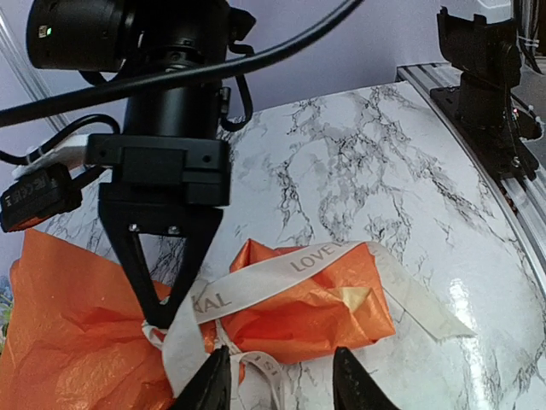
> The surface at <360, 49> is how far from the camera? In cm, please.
43.8 cm
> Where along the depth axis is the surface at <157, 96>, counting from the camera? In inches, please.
5.0 in
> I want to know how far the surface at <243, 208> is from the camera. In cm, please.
31.2 cm
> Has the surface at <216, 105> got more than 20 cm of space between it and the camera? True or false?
false
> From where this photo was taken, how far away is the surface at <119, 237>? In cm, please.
13.1 cm
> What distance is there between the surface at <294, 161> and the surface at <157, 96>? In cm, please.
23.0 cm
